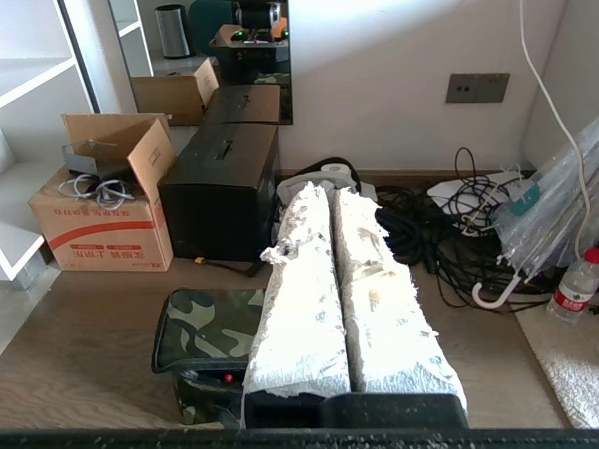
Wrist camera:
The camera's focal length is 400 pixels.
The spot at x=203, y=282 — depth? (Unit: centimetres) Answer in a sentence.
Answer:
In this image, the depth of the spot at x=203, y=282 is roughly 109.1 centimetres.
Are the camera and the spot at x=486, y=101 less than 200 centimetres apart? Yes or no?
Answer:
yes
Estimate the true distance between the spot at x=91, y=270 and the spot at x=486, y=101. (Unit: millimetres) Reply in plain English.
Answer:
Straight-line distance, the spot at x=91, y=270 to the spot at x=486, y=101: 1289 millimetres.
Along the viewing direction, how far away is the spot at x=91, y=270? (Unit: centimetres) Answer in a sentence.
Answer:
Measured from the camera, the spot at x=91, y=270 is 113.0 centimetres away.
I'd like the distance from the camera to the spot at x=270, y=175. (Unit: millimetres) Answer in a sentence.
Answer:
Relative to the camera, the spot at x=270, y=175 sits at a depth of 1154 millimetres.
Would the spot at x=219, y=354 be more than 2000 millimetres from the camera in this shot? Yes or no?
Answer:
no
